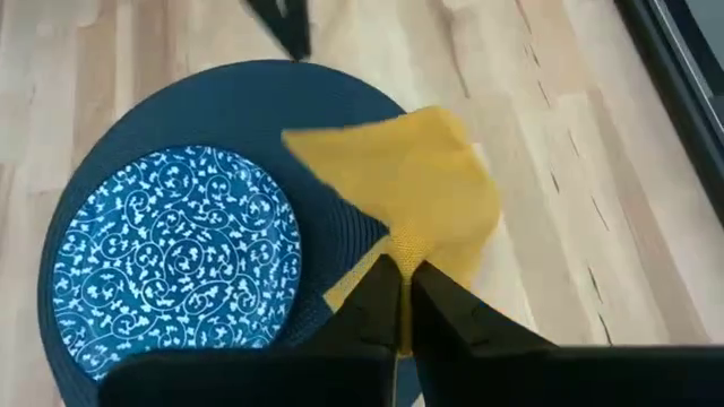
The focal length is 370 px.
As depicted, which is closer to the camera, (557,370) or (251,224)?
(557,370)

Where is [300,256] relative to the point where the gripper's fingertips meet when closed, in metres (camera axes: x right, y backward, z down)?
(-0.063, -0.191, 0.022)

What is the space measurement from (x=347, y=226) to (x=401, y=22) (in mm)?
229

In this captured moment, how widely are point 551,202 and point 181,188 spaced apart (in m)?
0.337

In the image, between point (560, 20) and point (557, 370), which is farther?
point (560, 20)

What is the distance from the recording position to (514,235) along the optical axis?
0.319 m

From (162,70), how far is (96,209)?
162 mm

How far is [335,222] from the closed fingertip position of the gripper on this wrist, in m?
0.223

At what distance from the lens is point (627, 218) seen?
31.9 cm

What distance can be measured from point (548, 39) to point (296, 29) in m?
0.311

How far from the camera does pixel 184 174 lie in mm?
333

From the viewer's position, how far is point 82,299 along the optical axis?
30.7 cm

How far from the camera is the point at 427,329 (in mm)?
77

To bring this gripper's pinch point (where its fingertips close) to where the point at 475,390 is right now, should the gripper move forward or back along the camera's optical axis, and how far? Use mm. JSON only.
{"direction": "back", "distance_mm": 56}

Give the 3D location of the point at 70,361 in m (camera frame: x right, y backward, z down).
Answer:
(-0.246, -0.301, 0.130)

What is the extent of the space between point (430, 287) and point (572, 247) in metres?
0.288

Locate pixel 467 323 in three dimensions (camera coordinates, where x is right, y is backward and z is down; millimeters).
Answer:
(18, -63, 20)

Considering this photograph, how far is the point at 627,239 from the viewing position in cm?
31.4

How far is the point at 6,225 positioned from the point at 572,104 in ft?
1.833

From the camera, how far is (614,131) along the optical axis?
0.341 m

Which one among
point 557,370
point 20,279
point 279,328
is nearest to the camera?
point 557,370

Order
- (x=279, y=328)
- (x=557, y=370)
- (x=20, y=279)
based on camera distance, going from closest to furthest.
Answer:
(x=557, y=370) → (x=279, y=328) → (x=20, y=279)

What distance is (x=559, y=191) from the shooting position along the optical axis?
328 millimetres

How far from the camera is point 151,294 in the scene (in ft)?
1.022

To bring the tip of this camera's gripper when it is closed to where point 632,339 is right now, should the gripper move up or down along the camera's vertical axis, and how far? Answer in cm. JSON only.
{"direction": "down", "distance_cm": 9.0}

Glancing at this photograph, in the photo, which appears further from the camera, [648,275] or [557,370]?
[648,275]

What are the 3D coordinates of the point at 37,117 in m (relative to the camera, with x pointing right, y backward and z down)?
(-0.342, -0.377, -0.094)
